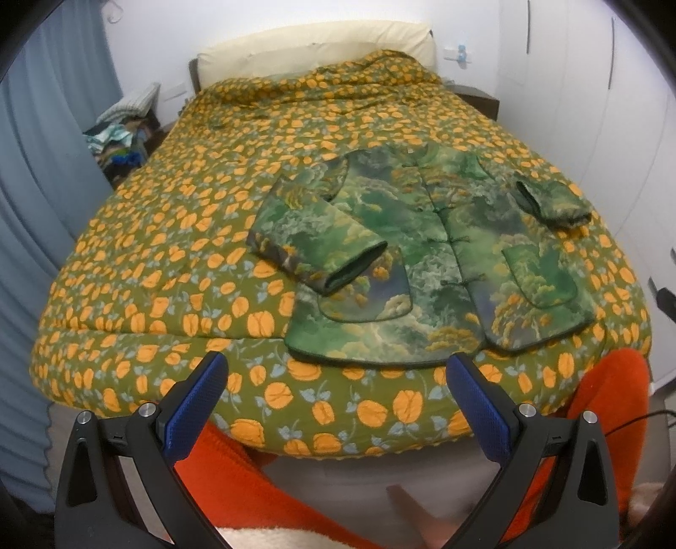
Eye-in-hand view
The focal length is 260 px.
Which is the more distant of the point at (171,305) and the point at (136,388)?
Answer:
point at (171,305)
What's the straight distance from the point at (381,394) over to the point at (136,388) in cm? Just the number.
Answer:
38.3
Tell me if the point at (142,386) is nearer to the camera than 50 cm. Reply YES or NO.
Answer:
YES
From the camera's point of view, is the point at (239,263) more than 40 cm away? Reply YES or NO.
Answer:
YES
